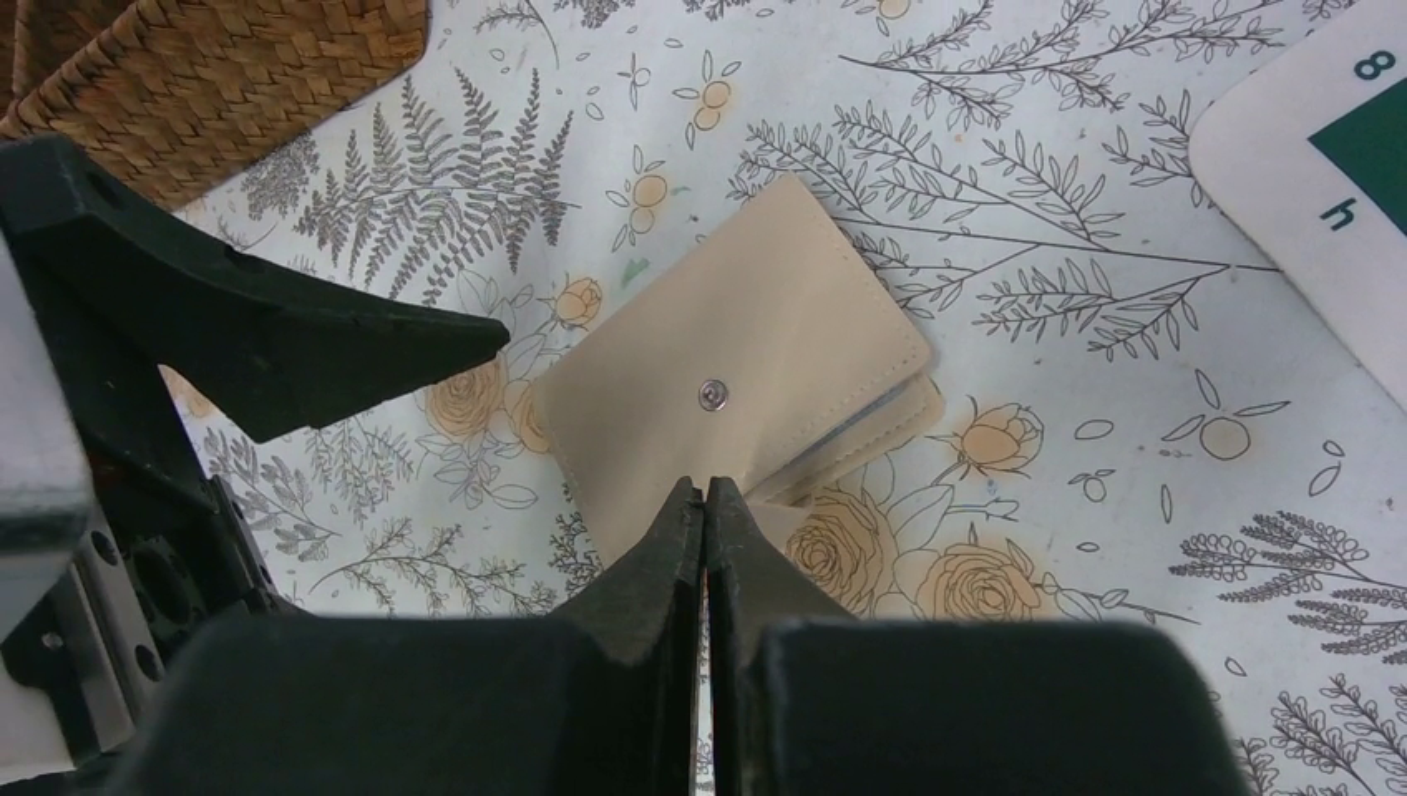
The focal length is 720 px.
grip width for the tan card holder: 10.5 cm
more remote of the tan card holder and the brown woven basket: the brown woven basket
